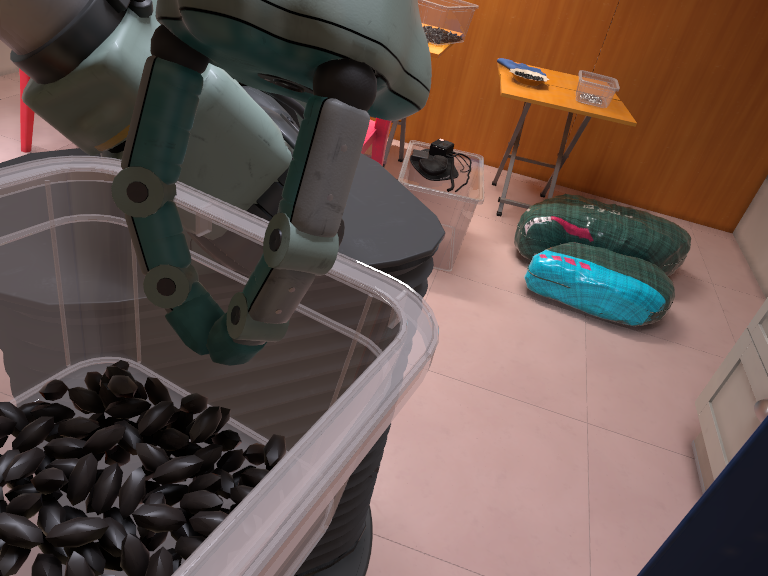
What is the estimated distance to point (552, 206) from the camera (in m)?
2.44

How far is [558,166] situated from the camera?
109.47 inches

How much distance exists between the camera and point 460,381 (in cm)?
177.9

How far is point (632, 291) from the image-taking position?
82.61 inches

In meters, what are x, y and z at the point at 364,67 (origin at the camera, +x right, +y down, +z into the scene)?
(-0.006, -0.064, 0.165)

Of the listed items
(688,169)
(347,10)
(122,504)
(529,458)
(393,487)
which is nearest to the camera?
(347,10)

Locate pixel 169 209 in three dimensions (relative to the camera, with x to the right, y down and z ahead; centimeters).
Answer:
(-7.6, -2.8, 20.0)

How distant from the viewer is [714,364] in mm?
2098

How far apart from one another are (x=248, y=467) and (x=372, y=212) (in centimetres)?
51.0

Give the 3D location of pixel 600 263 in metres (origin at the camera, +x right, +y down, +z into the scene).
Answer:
(0.829, -0.094, 2.175)

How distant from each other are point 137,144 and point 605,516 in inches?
61.47

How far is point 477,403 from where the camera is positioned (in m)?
1.71

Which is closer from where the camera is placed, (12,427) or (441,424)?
(12,427)

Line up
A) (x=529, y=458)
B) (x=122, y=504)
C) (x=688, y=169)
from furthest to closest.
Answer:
(x=688, y=169)
(x=529, y=458)
(x=122, y=504)

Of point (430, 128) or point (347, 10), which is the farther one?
point (430, 128)

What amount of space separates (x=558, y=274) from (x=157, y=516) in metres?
2.13

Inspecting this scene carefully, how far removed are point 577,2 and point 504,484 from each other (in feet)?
7.93

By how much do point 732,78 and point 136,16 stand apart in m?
3.21

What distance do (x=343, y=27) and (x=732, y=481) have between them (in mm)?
142

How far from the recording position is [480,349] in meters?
1.93

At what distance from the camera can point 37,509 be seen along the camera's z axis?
173 millimetres

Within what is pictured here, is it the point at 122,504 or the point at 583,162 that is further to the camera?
the point at 583,162

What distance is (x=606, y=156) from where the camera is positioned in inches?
123.42
